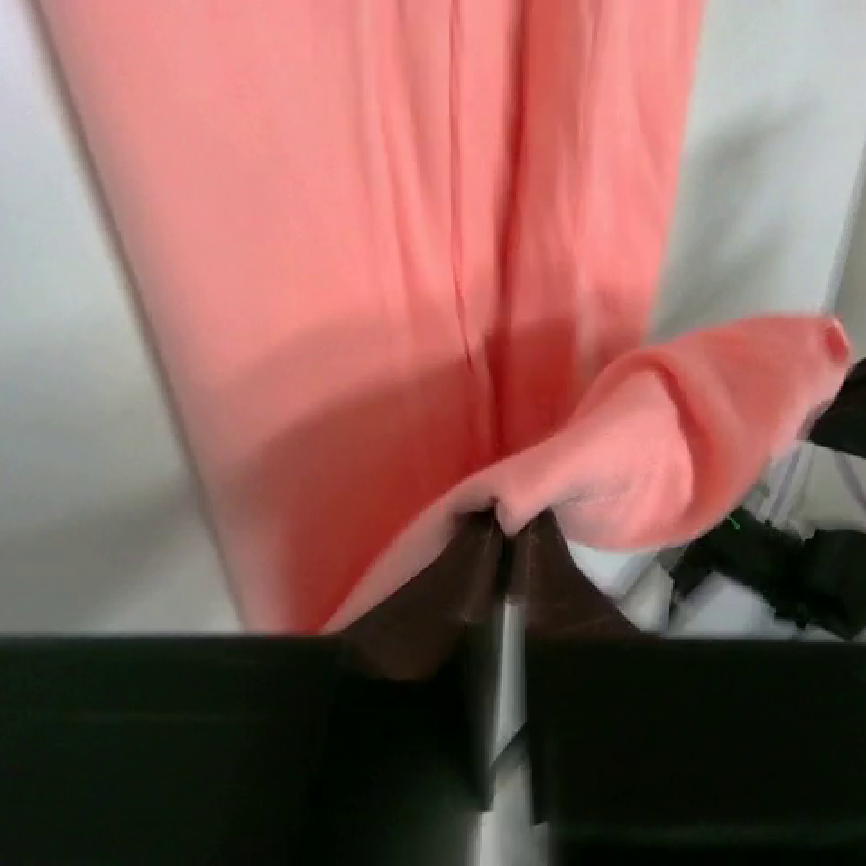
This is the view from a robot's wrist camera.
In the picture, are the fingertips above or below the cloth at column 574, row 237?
below
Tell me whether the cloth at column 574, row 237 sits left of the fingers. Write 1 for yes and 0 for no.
0
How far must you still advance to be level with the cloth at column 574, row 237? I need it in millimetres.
121
